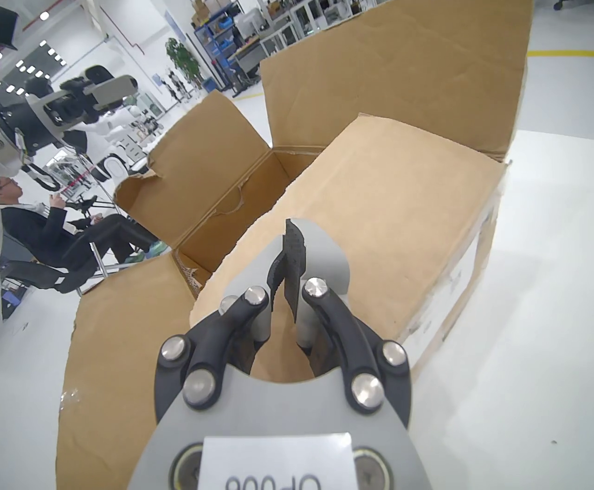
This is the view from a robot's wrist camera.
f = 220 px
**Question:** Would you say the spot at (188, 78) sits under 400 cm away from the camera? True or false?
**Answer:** False.

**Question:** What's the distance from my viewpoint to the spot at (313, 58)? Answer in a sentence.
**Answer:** From where the picture was taken, the spot at (313, 58) is about 23.6 cm away.

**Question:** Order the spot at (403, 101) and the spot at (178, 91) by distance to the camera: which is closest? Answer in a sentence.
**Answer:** From the camera's viewpoint, the closer of the spot at (403, 101) and the spot at (178, 91) is the spot at (403, 101).

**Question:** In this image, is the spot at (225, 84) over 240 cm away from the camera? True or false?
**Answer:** True.

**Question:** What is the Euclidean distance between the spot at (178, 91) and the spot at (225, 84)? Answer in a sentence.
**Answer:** A string stretched from the spot at (178, 91) to the spot at (225, 84) would measure 182.3 cm.

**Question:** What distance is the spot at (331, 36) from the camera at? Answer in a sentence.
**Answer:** Seen from the camera, the spot at (331, 36) lies at a depth of 20.9 cm.

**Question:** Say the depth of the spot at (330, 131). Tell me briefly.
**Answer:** The camera depth at the spot at (330, 131) is 26.2 cm.

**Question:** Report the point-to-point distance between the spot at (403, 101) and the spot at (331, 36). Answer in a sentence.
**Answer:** The actual distance between the spot at (403, 101) and the spot at (331, 36) is close to 10.4 cm.

